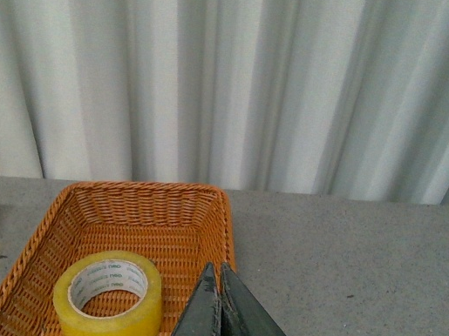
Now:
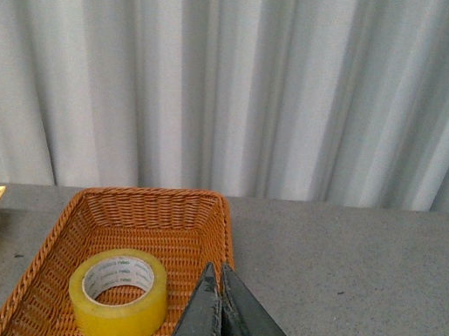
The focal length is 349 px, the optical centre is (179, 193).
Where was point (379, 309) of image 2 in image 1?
[392, 314]
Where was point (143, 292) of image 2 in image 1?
[136, 298]
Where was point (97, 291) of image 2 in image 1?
[85, 297]
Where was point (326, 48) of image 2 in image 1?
[335, 28]
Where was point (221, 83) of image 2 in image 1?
[220, 67]
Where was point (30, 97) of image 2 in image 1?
[14, 84]
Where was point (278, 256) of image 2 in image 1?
[282, 255]
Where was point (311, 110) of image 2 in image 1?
[318, 98]
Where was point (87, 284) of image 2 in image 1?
[74, 291]
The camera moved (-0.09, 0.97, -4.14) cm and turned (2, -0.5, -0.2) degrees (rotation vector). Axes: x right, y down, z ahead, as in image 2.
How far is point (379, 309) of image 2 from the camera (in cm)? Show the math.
Match in image 1: (392, 314)
Lens distortion: small
Without the rotation = (392, 314) rotated by (-2, 0.5, 0.2) degrees = (399, 329)
Shift in x = 399 − 379 = 20 px
Pixels from centre = 399 − 179 = 220 px
Depth = (focal length × move right − pixels from centre × move ahead) ÷ shift = (349 × (-0.09) − 220 × (-4.14)) ÷ 20 = (-31.41 − (-910.8)) ÷ 20 = 879.39 ÷ 20 = 44.0 cm
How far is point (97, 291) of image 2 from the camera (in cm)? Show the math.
Match in image 1: (85, 297)
Lens distortion: small
Without the rotation = (85, 297) rotated by (-2, 0.5, 0.2) degrees = (87, 310)
Shift in y = 310 − 291 = 19 px
Pixels from centre = 310 − 193 = 117 px
Depth = (focal length × move down − pixels from centre × move ahead) ÷ shift = (349 × 0.97 − 117 × (-4.14)) ÷ 19 = (338.53 − (-484.38)) ÷ 19 = 822.91 ÷ 19 = 43.3 cm
